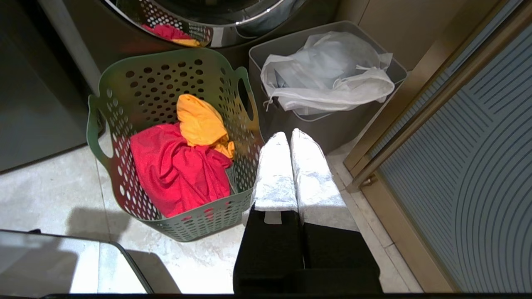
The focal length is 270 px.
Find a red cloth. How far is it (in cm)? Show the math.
Pixel: (183, 180)
Edge pixels: (139, 179), (217, 151)
Apparent span = √((217 - 139)² + (179 - 151)²) = 83 px
Physical span ≈ 19.1 cm
Depth = focal length · physical span / apparent span = 270 · 19.1 / 83 = 62.1 cm
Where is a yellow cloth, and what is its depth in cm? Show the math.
Pixel: (204, 132)
Edge pixels: (200, 145), (212, 106)
Apparent span = √((212 - 200)² + (145 - 106)²) = 41 px
Physical span ≈ 10.8 cm
Depth = focal length · physical span / apparent span = 270 · 10.8 / 41 = 71.1 cm
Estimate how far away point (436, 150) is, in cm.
56.9
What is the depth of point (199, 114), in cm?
70.3
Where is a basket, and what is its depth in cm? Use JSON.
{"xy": [144, 81], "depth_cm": 63.2}
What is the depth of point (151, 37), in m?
0.567
